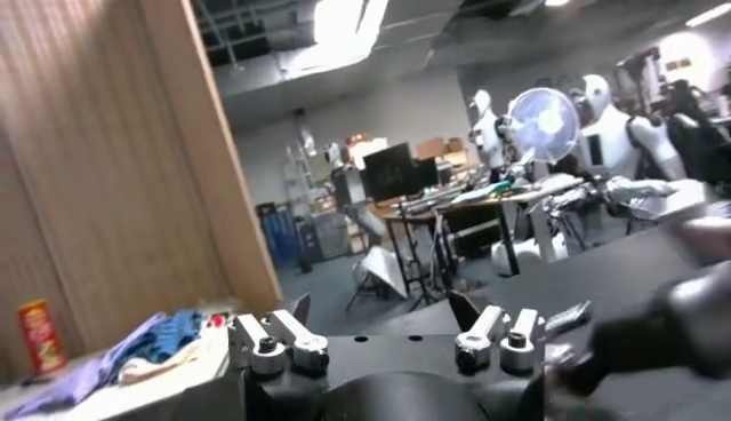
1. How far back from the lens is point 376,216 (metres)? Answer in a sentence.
From the look of it, point 376,216 is 4.20 m from the camera.
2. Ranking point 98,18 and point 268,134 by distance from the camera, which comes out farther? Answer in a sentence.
Comparing point 98,18 with point 268,134, the object at greater depth is point 268,134.
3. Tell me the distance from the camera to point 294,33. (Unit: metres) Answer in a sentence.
The depth of point 294,33 is 6.01 m.
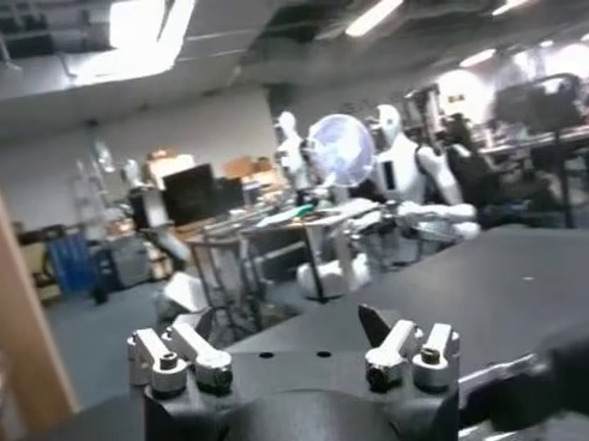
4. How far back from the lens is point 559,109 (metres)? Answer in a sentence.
From the look of it, point 559,109 is 1.90 m from the camera.
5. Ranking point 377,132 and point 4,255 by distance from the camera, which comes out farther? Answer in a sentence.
Comparing point 377,132 with point 4,255, the object at greater depth is point 377,132.
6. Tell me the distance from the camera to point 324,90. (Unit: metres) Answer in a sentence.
The depth of point 324,90 is 6.83 m.
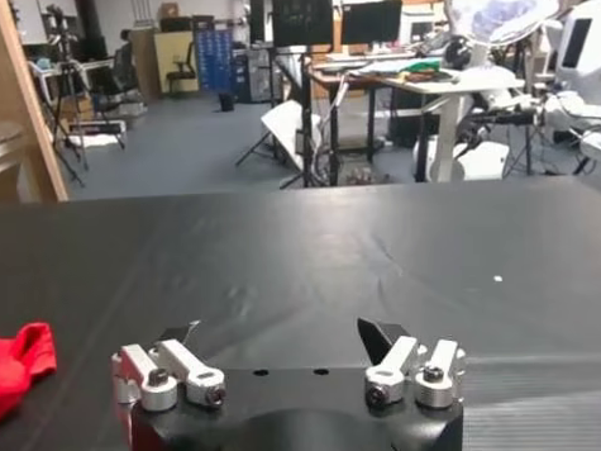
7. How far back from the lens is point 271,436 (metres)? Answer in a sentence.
From the look of it, point 271,436 is 0.12 m from the camera.
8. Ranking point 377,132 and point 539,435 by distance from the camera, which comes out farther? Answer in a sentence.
Comparing point 377,132 with point 539,435, the object at greater depth is point 377,132.
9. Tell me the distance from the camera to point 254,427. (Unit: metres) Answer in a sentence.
The depth of point 254,427 is 0.13 m.
